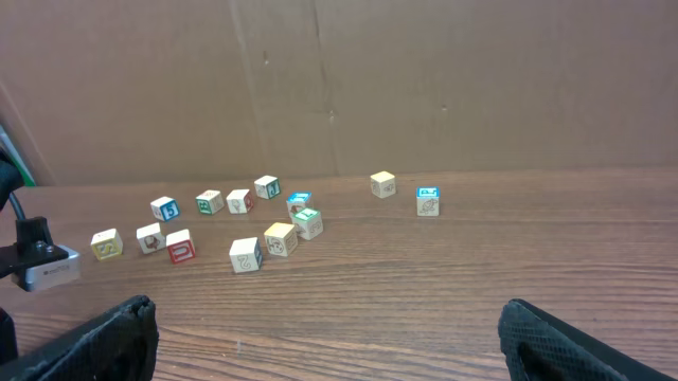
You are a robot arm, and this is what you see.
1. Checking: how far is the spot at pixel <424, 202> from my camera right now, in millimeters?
approx. 474 mm
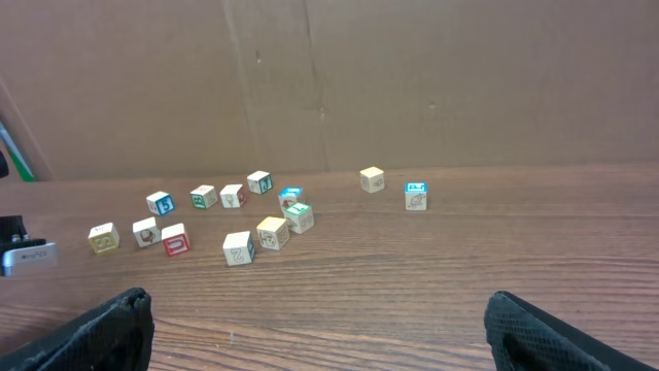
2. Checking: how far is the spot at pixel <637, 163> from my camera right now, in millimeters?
approx. 524 mm
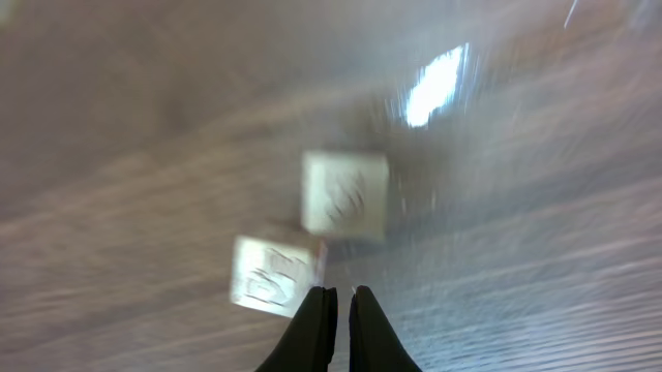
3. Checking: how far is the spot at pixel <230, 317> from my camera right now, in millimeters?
approx. 177 mm
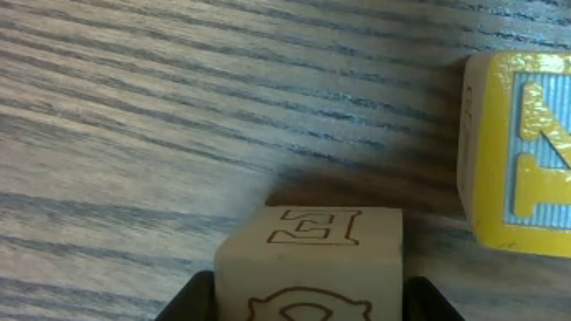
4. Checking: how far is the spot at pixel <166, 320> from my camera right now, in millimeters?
approx. 79 mm
